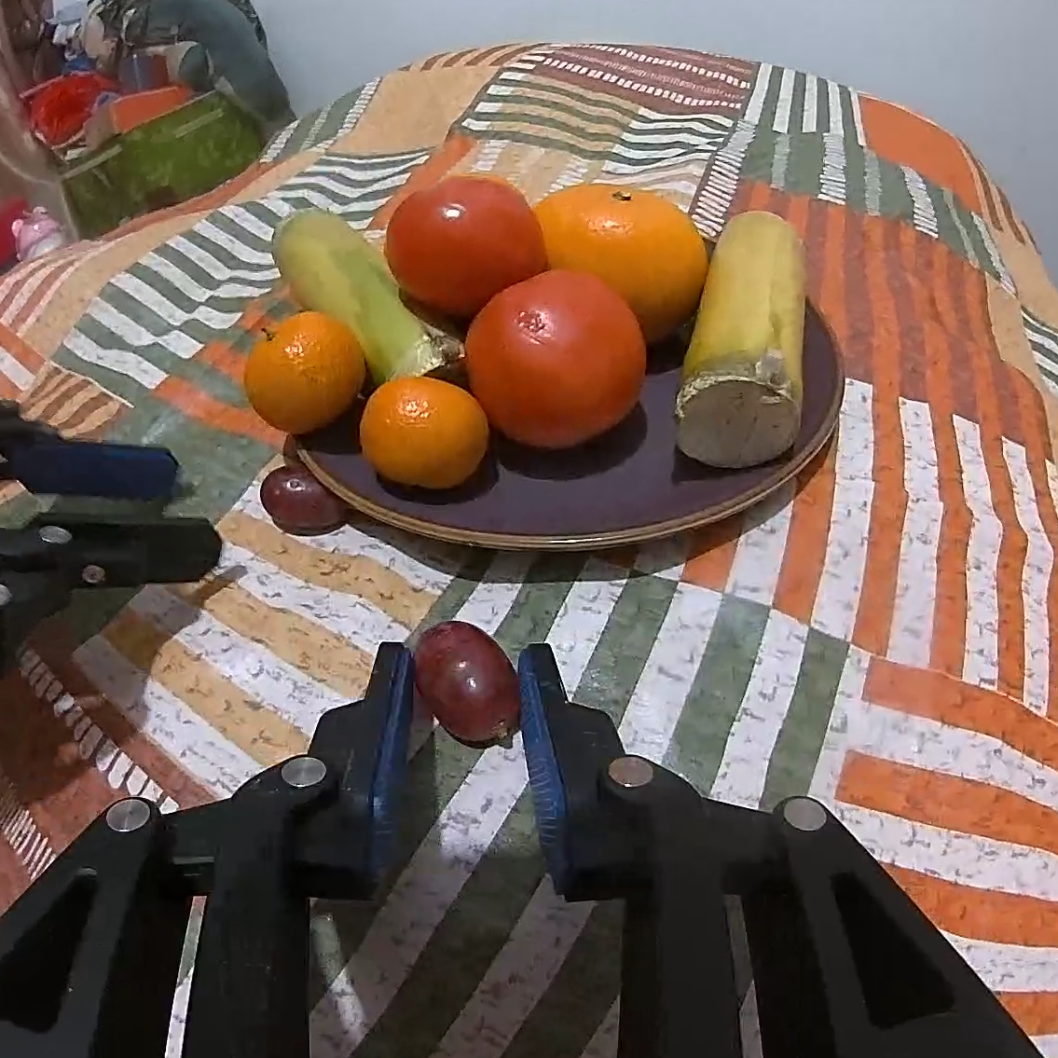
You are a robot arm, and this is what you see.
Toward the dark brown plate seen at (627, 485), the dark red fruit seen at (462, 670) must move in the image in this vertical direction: up.
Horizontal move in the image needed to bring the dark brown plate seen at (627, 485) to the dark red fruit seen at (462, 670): left.
